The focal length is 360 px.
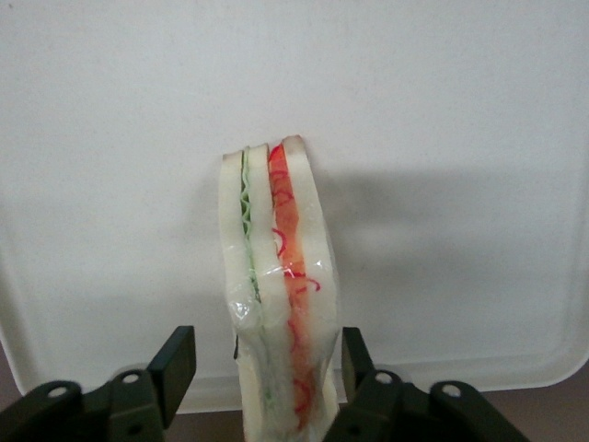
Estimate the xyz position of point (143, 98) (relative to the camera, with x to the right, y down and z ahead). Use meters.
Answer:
(-0.084, -0.069, 0.194)

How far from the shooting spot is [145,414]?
8.9 centimetres

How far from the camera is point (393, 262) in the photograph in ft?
0.729

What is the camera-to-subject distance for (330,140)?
20.1 cm

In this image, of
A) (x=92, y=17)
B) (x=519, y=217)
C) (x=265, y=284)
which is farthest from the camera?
(x=519, y=217)

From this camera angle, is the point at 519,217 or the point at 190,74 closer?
the point at 190,74

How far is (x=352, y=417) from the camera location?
0.287 ft

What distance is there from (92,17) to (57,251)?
0.135 meters

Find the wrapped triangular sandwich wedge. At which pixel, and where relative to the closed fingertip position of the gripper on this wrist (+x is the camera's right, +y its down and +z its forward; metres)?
[276, 286], offset (0.004, -0.027, -0.017)

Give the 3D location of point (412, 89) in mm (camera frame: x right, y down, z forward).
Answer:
(63, -74, 194)

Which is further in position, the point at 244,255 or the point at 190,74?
the point at 190,74

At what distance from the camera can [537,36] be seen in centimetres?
18.7

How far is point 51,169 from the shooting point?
0.205 m

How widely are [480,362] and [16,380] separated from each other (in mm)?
315

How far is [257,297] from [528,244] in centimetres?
17.6

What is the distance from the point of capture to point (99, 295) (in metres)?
0.228

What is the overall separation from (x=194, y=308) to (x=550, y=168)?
0.763ft

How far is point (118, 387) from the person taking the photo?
0.352 ft
